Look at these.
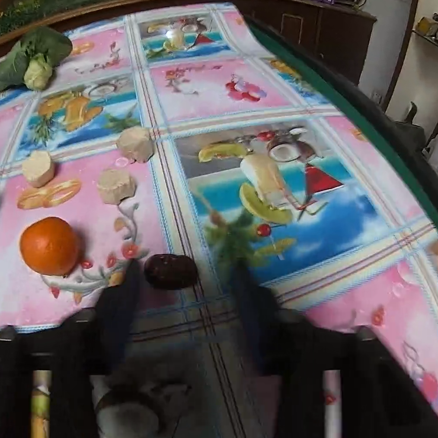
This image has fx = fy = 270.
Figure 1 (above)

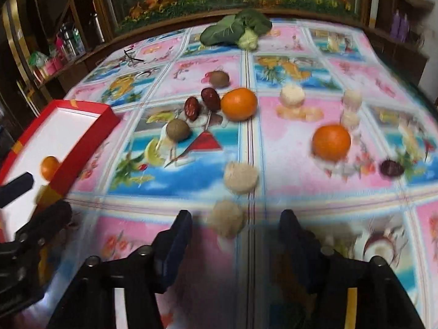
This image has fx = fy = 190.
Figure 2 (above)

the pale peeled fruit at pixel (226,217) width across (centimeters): 2
